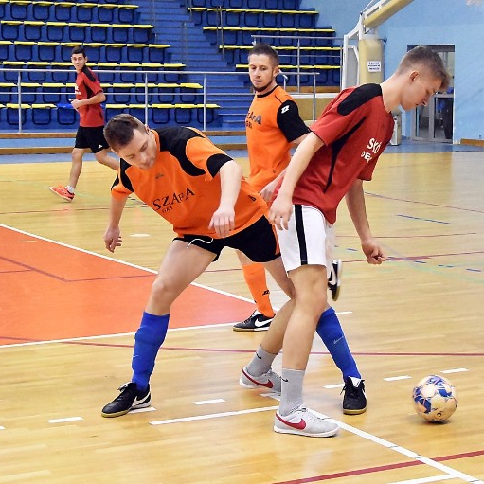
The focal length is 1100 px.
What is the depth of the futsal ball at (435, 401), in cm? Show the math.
Opposite edges: (435, 374), (435, 423)
Actual size ≈ 19.5 cm
Size in the image = 423 − 374 = 49 px
Distance = focal length × actual size / size in the image = 1100 × 19.5 / 49 = 437.8 cm
